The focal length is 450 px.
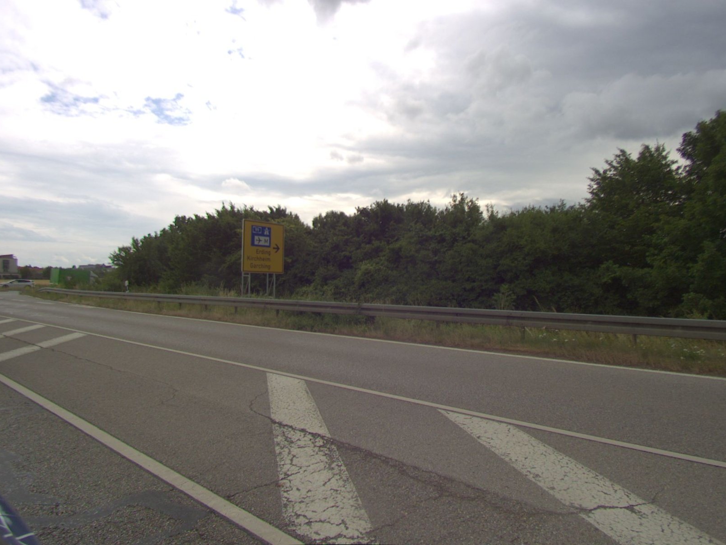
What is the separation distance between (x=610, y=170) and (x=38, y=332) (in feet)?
76.8

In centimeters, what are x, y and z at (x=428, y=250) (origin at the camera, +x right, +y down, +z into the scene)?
(344, -112, 2390)

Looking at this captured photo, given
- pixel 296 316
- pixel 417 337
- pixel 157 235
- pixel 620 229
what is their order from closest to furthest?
pixel 417 337
pixel 296 316
pixel 620 229
pixel 157 235

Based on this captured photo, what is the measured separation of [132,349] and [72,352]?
1.07 meters

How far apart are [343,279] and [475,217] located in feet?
25.0

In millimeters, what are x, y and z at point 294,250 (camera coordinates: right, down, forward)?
(-4463, -1359, 29139)

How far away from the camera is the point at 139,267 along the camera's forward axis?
1500 inches

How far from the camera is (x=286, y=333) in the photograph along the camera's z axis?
12.0 meters

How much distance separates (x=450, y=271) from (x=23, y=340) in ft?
53.8

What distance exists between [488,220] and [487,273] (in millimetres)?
3504

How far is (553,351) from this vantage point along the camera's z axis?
27.5 feet

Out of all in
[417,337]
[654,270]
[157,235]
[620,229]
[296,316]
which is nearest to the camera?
[417,337]

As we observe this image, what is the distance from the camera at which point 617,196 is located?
20298mm

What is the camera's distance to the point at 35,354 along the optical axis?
860 centimetres

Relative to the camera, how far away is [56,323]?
48.8 feet

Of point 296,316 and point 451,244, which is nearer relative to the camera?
point 296,316

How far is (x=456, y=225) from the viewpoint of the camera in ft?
83.8

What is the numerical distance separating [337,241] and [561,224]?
48.3ft

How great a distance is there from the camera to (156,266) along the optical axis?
128ft

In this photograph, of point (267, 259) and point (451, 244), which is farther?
point (451, 244)

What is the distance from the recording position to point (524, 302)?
19175 millimetres

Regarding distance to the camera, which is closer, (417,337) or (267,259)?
(417,337)

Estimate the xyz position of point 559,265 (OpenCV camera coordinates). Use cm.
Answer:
(849, -33, 1992)
